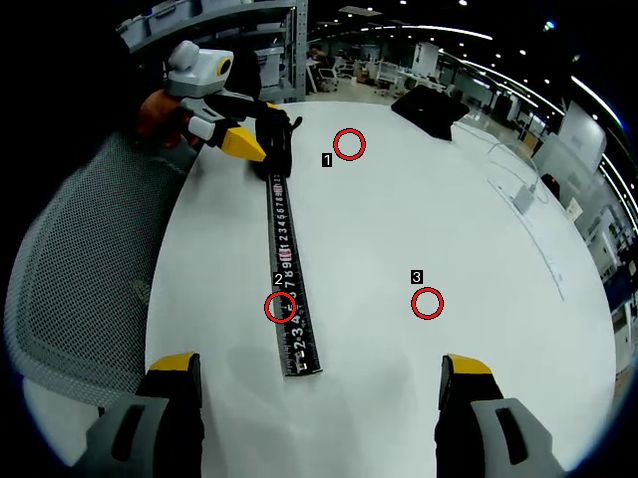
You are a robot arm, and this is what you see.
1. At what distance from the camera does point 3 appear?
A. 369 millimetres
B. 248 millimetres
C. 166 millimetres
C
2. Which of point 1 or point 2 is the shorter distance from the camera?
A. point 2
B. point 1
A
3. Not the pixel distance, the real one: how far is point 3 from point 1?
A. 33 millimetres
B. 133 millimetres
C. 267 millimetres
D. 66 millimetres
C
